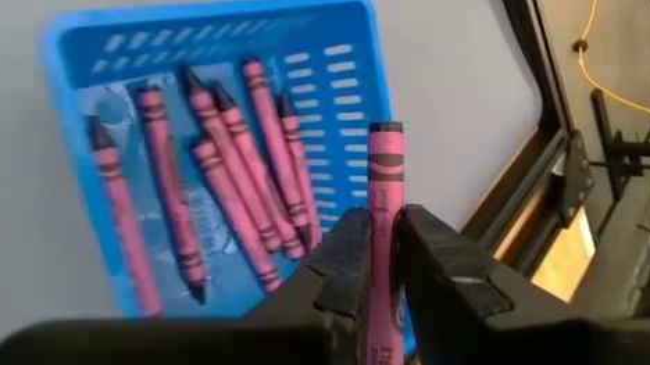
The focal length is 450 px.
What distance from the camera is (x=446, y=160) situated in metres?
0.291

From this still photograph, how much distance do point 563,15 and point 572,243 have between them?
205.7 centimetres

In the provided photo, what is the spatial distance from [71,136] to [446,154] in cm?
22.7

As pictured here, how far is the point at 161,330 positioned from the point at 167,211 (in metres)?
0.153

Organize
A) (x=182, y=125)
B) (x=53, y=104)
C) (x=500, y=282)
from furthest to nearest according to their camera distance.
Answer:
1. (x=182, y=125)
2. (x=53, y=104)
3. (x=500, y=282)

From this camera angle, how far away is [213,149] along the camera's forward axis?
0.186 metres

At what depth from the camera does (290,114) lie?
207 mm

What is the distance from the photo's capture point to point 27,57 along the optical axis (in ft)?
0.500

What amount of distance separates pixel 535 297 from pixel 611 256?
3120 mm

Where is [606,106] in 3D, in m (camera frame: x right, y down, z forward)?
(1.585, -0.429, 2.443)

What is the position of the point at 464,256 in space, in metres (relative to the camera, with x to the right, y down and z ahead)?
(0.024, 0.013, 0.079)

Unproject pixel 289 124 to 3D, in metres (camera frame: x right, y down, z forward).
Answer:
(-0.016, -0.027, 0.207)

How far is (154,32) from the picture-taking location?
0.132m

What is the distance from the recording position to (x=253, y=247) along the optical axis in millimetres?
200

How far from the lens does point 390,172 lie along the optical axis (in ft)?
0.335

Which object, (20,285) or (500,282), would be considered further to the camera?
(20,285)

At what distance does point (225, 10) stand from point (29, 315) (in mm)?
124

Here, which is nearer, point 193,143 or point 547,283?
point 193,143

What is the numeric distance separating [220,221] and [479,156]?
7.66 inches

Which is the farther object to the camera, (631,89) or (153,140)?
(631,89)

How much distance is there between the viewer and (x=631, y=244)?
9.274ft

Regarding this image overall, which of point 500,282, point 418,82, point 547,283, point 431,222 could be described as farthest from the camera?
point 547,283

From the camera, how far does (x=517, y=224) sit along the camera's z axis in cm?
33.6
